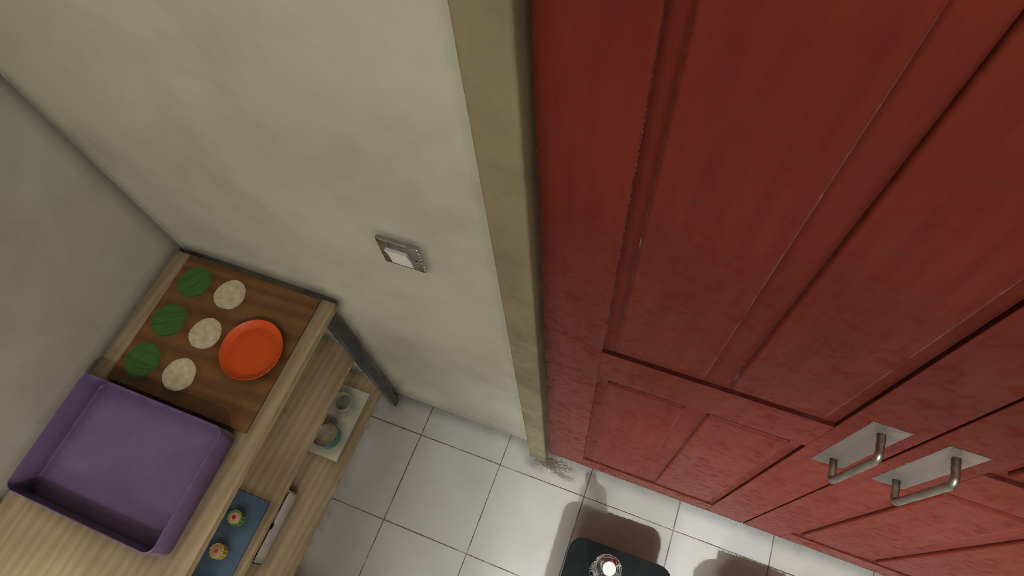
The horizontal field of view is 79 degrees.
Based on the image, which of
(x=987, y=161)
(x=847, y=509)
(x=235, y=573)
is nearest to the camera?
(x=987, y=161)

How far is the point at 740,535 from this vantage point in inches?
77.96

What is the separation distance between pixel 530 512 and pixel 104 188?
59.81 inches

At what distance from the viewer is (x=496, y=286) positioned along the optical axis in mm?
1123

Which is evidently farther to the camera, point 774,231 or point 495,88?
point 774,231

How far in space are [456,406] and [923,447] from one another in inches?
54.90

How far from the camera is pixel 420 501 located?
209.1 centimetres

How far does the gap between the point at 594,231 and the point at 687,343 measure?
30.6 centimetres

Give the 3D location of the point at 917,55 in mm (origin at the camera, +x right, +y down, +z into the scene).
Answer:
(301, -173, 462)

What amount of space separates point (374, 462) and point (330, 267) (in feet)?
3.40

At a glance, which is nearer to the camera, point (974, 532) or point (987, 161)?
point (987, 161)

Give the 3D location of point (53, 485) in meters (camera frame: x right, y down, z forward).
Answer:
(-1.003, 0.432, 1.360)

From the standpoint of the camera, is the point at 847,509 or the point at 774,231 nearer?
the point at 774,231

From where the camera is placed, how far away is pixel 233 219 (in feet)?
4.33

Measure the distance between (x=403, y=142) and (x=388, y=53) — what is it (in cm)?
15.7

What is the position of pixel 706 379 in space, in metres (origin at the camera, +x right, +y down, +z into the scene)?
(0.351, 0.165, 1.123)

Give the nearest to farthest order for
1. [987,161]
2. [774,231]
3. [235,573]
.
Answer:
[987,161] < [774,231] < [235,573]

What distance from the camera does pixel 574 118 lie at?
64.3cm

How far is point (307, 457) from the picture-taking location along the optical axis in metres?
2.01

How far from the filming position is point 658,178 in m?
0.68

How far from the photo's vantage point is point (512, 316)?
1083mm

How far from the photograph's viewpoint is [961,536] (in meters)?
1.33

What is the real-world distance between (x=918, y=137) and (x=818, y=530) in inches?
60.44
